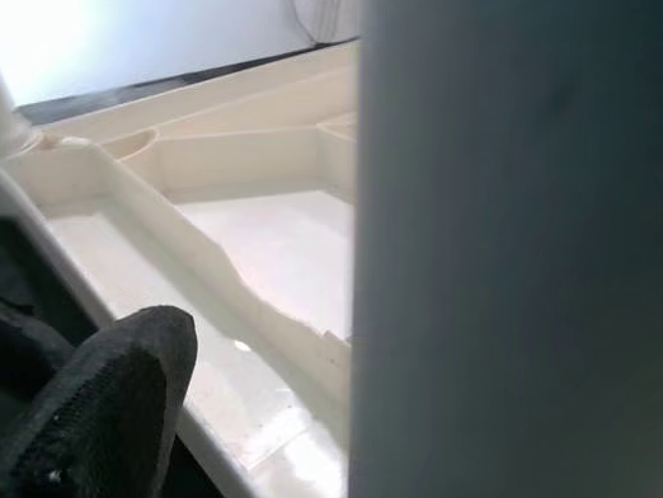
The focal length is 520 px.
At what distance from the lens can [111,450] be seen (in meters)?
0.065

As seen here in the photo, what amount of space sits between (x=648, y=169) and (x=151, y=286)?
0.575ft

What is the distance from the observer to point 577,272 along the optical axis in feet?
0.291

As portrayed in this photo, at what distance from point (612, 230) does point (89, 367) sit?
0.272ft

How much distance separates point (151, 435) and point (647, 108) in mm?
89

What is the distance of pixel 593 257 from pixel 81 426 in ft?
0.266

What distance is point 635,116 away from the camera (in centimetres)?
8.0

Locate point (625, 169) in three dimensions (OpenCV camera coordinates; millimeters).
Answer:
(46, -12, 82)

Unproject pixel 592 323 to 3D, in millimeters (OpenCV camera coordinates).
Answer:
(44, 13, 88)

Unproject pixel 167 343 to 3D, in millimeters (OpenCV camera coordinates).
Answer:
(-27, 15, 82)

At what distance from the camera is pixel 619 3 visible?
7.9cm

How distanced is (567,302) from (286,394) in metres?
0.093

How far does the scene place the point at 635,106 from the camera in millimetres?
80

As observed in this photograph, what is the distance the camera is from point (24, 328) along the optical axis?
0.153m

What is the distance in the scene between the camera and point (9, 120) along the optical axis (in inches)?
11.76

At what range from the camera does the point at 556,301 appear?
0.092 m

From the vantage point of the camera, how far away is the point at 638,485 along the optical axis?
9.2 centimetres
